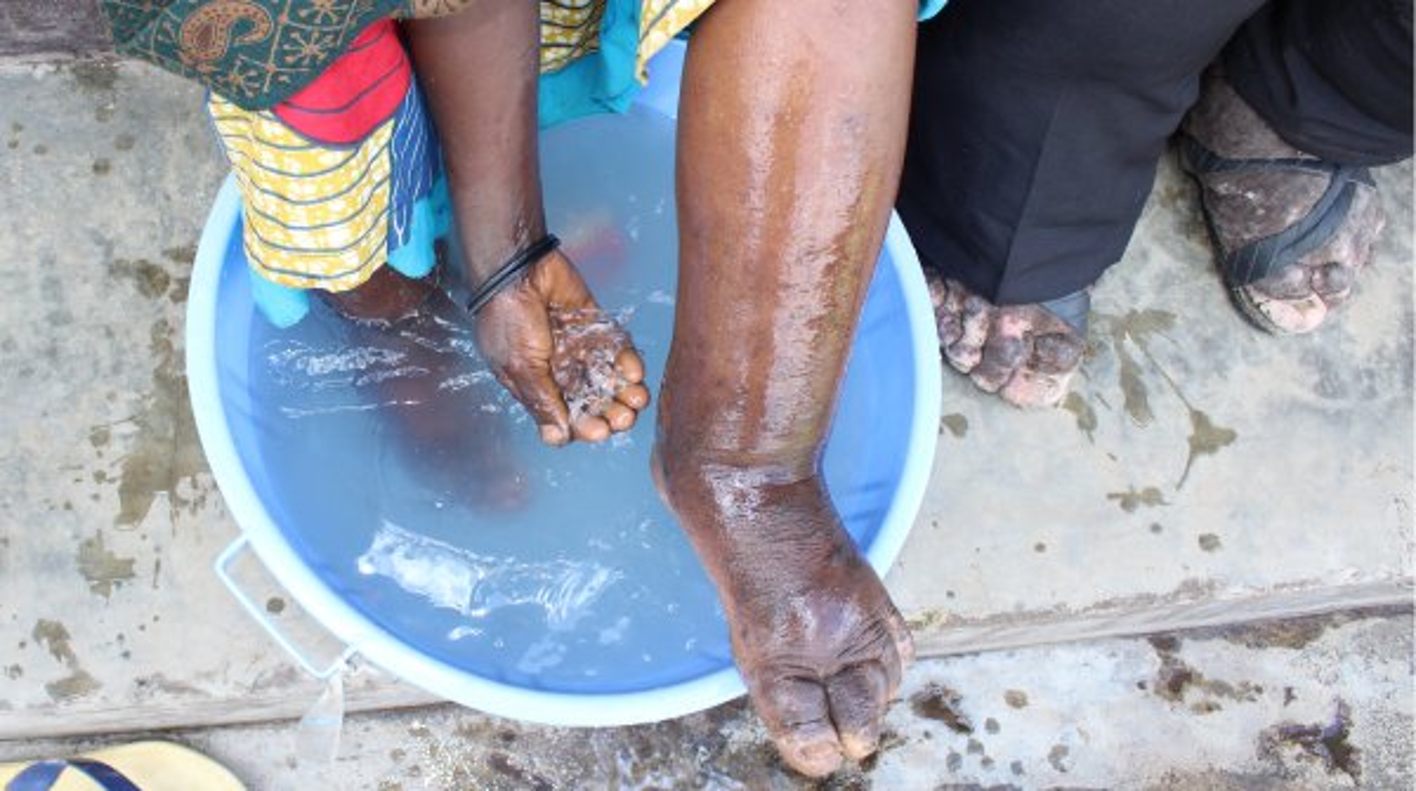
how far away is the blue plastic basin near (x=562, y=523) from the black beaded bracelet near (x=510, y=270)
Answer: 0.7 feet
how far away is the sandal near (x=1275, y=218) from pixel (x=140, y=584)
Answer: 2.6 feet
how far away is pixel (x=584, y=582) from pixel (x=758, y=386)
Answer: 1.0 feet
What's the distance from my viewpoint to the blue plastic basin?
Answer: 4.2 feet
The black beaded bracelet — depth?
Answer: 3.8 feet
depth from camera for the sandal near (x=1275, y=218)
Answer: 4.3 feet
